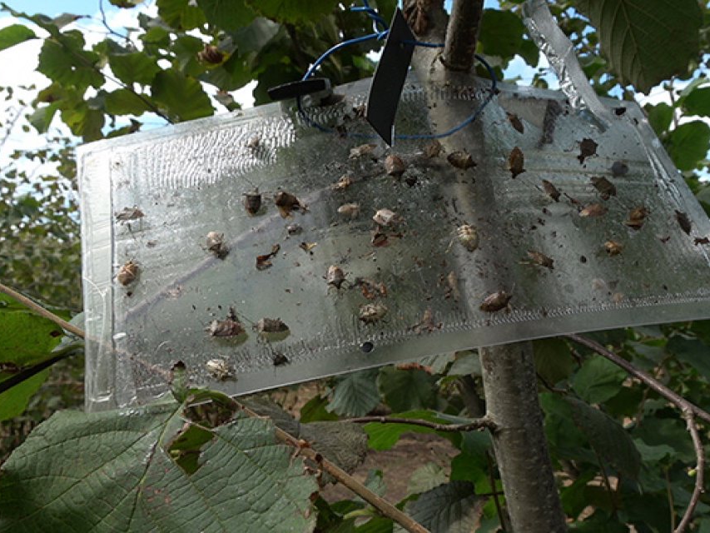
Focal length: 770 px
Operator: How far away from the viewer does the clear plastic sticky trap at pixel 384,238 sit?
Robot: 38 cm.
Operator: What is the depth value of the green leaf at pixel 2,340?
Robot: 33 cm.
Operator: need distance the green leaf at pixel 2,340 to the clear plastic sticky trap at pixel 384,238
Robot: 17 cm.
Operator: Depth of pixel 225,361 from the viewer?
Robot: 33 cm.
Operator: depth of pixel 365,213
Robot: 38 cm.
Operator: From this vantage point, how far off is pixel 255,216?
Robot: 38 cm.
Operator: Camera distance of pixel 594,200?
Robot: 41 cm.
